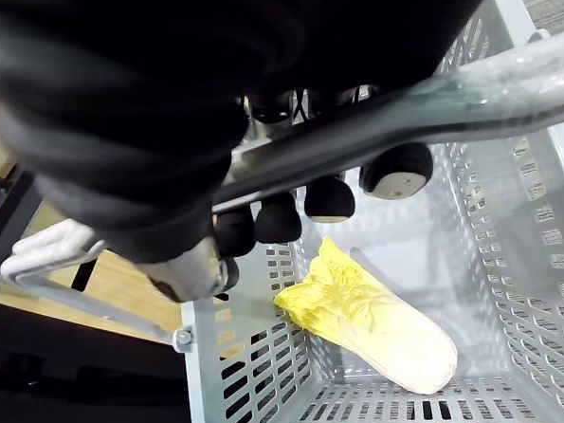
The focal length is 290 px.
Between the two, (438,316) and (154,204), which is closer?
(154,204)

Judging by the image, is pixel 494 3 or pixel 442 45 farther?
pixel 494 3

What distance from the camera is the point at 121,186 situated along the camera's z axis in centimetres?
5.5

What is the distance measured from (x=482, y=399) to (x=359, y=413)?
0.11 metres

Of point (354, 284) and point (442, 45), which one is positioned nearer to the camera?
point (442, 45)

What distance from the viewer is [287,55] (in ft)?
0.20

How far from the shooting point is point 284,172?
0.09m

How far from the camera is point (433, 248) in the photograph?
0.33 meters

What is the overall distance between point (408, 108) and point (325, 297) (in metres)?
0.28

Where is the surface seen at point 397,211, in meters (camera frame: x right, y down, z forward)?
(0.141, 0.000, 0.354)

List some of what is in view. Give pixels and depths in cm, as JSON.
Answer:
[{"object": "handle", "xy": [471, 100], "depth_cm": 7.3}]

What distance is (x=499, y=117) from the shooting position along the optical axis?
0.07 m

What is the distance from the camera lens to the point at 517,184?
0.663 ft

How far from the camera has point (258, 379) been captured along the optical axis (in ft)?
0.86

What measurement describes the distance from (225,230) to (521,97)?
0.10 metres

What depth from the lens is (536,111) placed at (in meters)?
0.07

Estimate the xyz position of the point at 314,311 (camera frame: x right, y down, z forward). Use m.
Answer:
(0.036, 0.113, 0.320)

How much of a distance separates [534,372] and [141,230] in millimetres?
326
